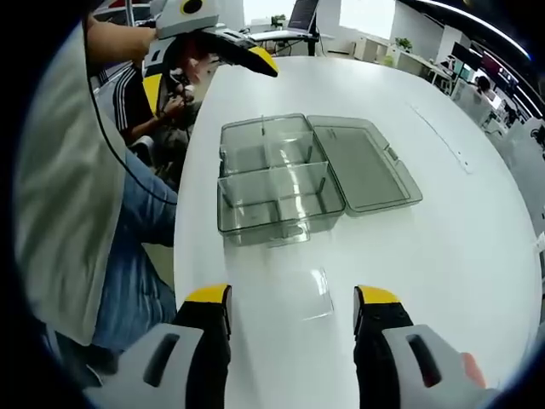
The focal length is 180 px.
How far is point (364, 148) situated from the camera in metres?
0.242

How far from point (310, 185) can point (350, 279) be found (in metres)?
0.114

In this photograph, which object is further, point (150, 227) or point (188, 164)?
point (150, 227)

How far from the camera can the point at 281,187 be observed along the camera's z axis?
7.86 inches

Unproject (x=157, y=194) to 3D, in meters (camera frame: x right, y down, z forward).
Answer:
(-0.298, -0.030, 0.340)

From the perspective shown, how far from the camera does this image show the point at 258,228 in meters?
0.148

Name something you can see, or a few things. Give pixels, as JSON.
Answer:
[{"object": "clear box", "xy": [281, 183]}, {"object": "white table", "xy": [443, 221]}]

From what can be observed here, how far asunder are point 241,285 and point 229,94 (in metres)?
0.437

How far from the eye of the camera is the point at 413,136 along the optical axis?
0.968 feet

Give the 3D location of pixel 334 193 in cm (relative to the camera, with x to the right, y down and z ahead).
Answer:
(4.9, -1.4, 17.9)

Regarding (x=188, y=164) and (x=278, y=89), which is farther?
(x=278, y=89)

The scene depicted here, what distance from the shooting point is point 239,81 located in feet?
1.391

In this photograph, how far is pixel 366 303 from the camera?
3.15 inches

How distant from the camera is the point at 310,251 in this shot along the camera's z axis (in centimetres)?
18.3

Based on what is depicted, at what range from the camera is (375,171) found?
22.2 centimetres

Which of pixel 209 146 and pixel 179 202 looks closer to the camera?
pixel 179 202

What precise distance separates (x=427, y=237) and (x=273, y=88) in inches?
17.91

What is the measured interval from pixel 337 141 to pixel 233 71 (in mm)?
542
